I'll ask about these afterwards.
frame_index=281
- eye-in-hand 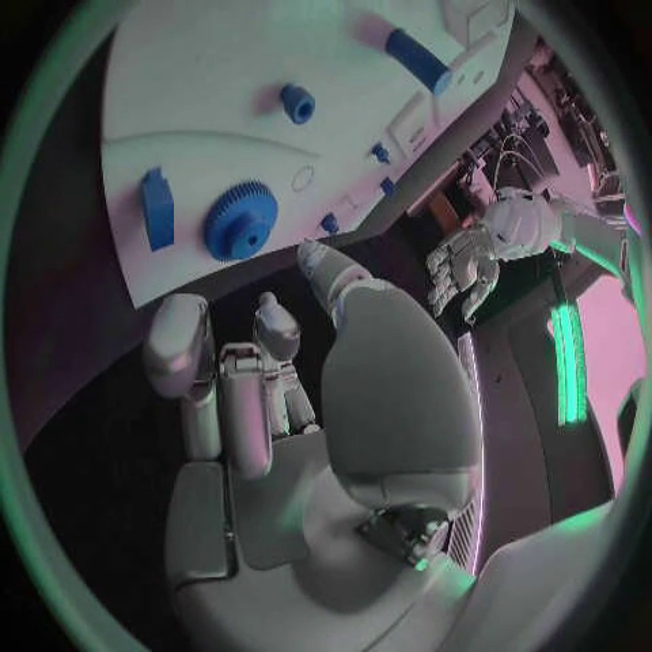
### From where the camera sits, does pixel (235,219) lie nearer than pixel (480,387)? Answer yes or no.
Yes

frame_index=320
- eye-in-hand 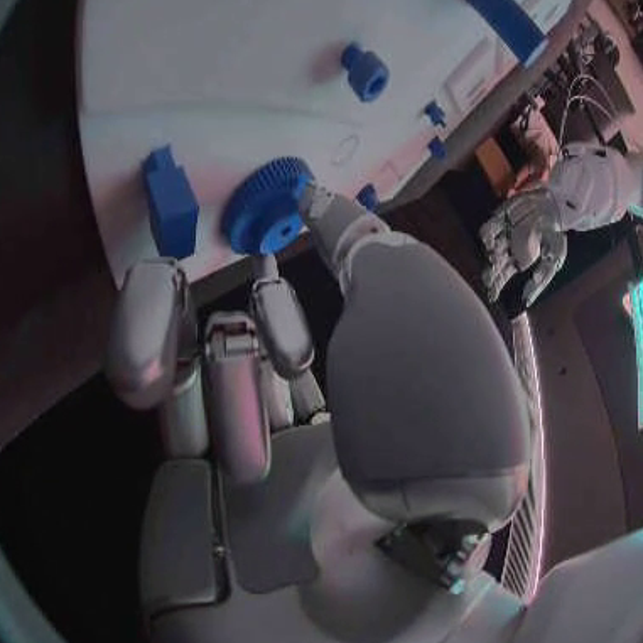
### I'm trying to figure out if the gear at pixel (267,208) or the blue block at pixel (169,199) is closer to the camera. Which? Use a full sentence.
Of the gear at pixel (267,208) and the blue block at pixel (169,199), the one in front from the camera's view is the blue block.

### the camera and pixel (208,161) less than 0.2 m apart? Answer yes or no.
Yes

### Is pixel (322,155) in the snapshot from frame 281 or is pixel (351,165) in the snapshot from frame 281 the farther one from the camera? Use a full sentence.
Seen from the camera, of pixel (322,155) in the snapshot from frame 281 and pixel (351,165) in the snapshot from frame 281 the further one is pixel (351,165) in the snapshot from frame 281.

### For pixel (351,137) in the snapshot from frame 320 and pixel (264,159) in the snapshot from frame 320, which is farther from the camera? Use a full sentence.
Ranking pixel (351,137) in the snapshot from frame 320 and pixel (264,159) in the snapshot from frame 320 by depth, the farther comes out as pixel (351,137) in the snapshot from frame 320.

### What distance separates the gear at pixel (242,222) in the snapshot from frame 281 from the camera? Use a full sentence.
The distance from the camera to the gear at pixel (242,222) in the snapshot from frame 281 is 0.113 m.

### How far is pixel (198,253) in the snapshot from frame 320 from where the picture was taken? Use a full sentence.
From where the picture was taken, pixel (198,253) in the snapshot from frame 320 is about 0.120 m away.

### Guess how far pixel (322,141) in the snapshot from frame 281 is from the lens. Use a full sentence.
Pixel (322,141) in the snapshot from frame 281 appears at a camera distance of 0.111 m.

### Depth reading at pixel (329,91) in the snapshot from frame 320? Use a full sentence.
Pixel (329,91) in the snapshot from frame 320 has a depth from the camera of 0.071 m.

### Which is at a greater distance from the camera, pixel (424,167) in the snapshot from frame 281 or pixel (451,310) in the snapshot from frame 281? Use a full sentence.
Of pixel (424,167) in the snapshot from frame 281 and pixel (451,310) in the snapshot from frame 281, the more remote from the camera is pixel (451,310) in the snapshot from frame 281.

